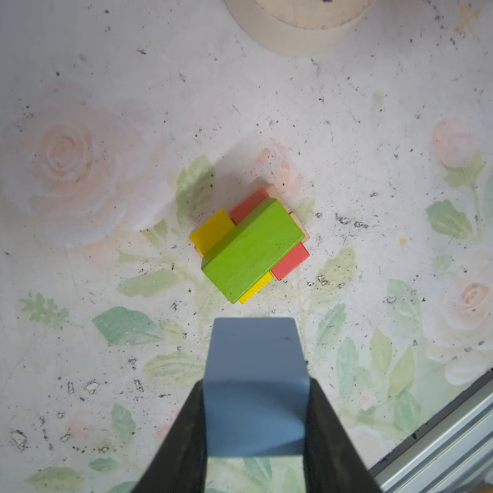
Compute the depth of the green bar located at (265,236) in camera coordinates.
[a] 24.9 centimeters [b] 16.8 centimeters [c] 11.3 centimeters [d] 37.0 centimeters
[b] 16.8 centimeters
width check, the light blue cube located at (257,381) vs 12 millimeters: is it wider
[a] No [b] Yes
[b] Yes
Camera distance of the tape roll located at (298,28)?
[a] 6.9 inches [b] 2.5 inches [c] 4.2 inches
[a] 6.9 inches
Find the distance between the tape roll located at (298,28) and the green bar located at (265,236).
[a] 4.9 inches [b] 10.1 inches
[a] 4.9 inches
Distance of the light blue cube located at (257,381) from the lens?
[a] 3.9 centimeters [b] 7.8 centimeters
[b] 7.8 centimeters
